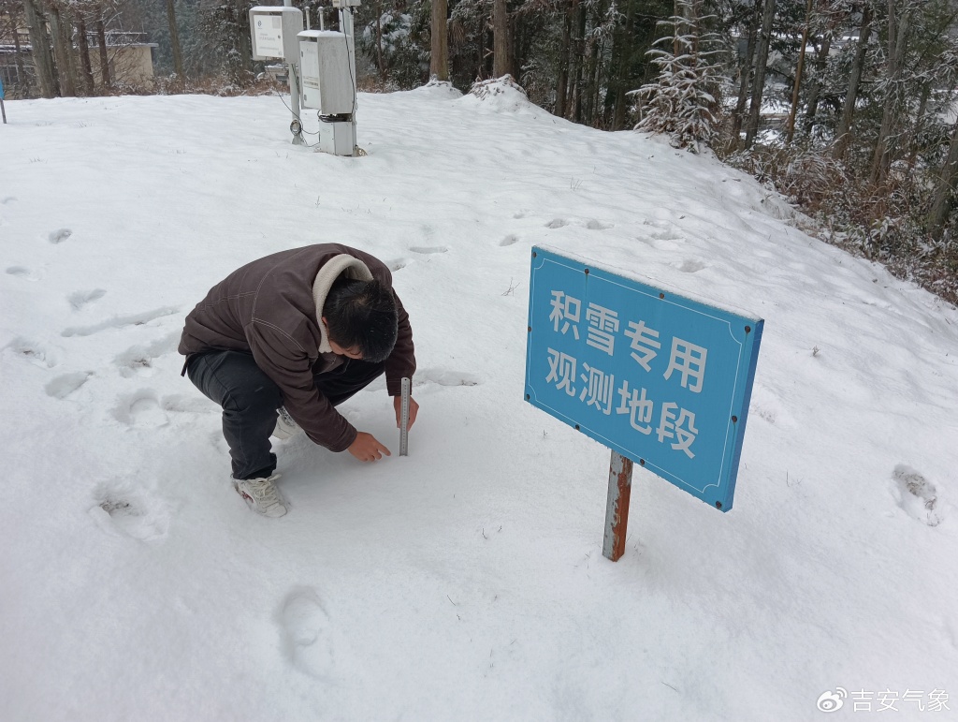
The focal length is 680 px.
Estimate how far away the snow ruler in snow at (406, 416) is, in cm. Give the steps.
Edge pixels: (406, 377), (404, 456)
Actual size: about 34.3 cm
Size in the image = sqrt((406 - 404)^2 + (456 - 377)^2) = 79 px
Distance from the camera = focal length * actual size / size in the image = 680 * 34.3 / 79 = 295.2 cm
